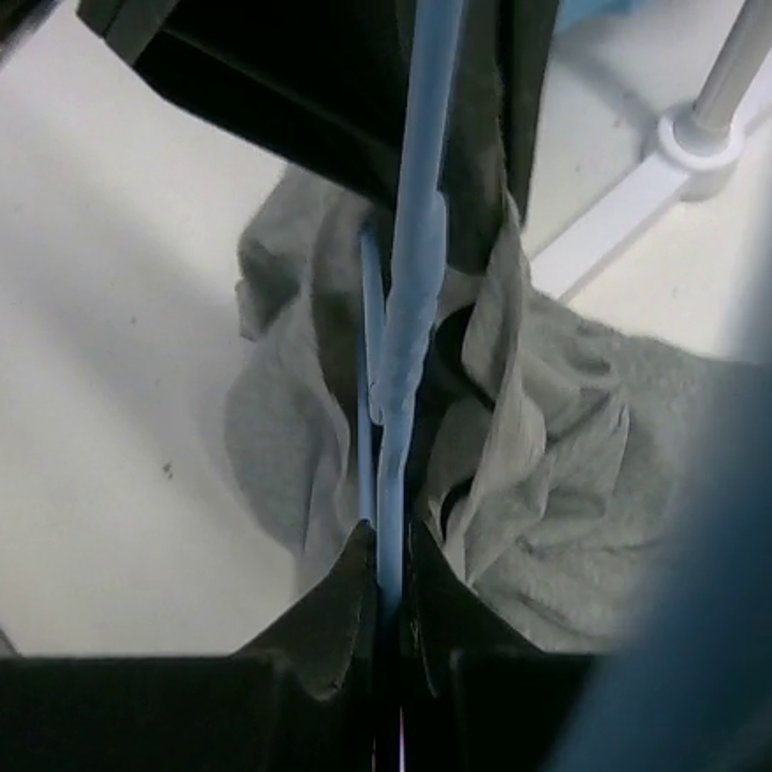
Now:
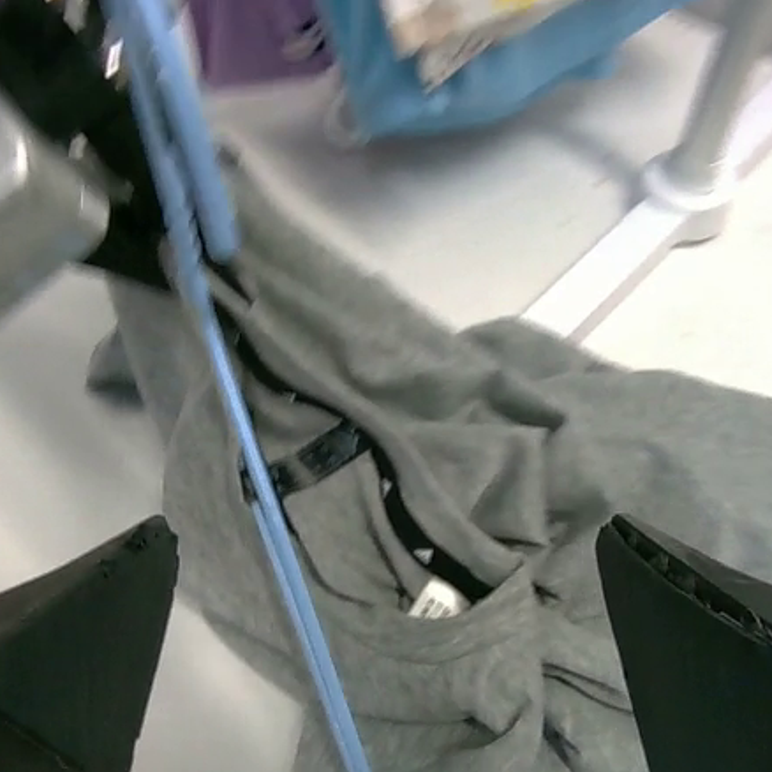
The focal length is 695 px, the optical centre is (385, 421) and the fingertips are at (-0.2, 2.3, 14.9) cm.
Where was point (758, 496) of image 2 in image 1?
[706, 459]
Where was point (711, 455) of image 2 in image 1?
[672, 419]
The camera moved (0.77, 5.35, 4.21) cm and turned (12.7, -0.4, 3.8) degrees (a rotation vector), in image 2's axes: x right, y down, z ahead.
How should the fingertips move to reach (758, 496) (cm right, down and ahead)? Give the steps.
Match in image 1: (706, 459)
Lens distortion: small
With the camera's turn undone = (706, 459) rotated by (-12.7, 0.4, -3.8) degrees = (730, 595)
Parallax in y = 595 − 496 = 99 px
Pixels from centre = 595 − 421 = 174 px
Depth = (focal length × move down − pixels from centre × move ahead) / parallax = (695 × 5.35 − 174 × 4.21) / 99 = (3718.25 − 732.54) / 99 = 2985.71 / 99 = 30.2 cm
Right of the camera ≈ 16.5 cm
Down from the camera ≈ 3.3 cm
From the fingertips = (right, down, depth) − fingertips = (16.5, 3.3, 30.2) − (-0.2, 2.3, 14.9) = (16.7, 1.0, 15.3) cm
Between the fingers? no
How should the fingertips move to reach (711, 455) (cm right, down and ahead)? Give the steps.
Match in image 1: (672, 419)
Lens distortion: small
With the camera's turn undone = (672, 419) rotated by (-12.7, 0.4, -3.8) degrees = (688, 556)
Parallax in y = 556 − 455 = 101 px
Pixels from centre = 556 − 421 = 135 px
Depth = (focal length × move down − pixels from centre × move ahead) / parallax = (695 × 5.35 − 135 × 4.21) / 101 = (3718.25 − 568.35) / 101 = 3149.9 / 101 = 31.2 cm
Right of the camera ≈ 14.8 cm
Down from the camera ≈ 1.6 cm
From the fingertips = (right, down, depth) − fingertips = (14.8, 1.6, 31.2) − (-0.2, 2.3, 14.9) = (15.0, -0.7, 16.3) cm
Between the fingers? no
